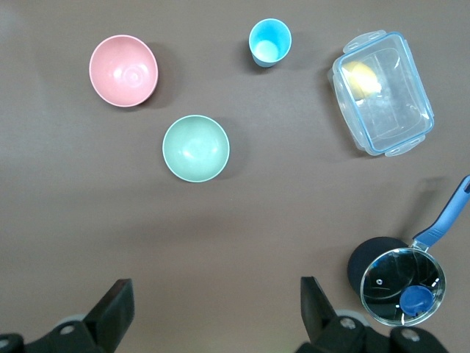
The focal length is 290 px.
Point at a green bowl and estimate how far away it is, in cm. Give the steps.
Position in the image: (196, 146)
Edge pixels: (162, 148), (229, 148)
Span in the image = 229 − 162 = 67 px
True span ≈ 13.9 cm
Depth = focal length × true span / span in the image = 290 × 13.9 / 67 = 60.2 cm
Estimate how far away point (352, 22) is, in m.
0.58
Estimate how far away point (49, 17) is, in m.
0.59
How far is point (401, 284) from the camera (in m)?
0.57
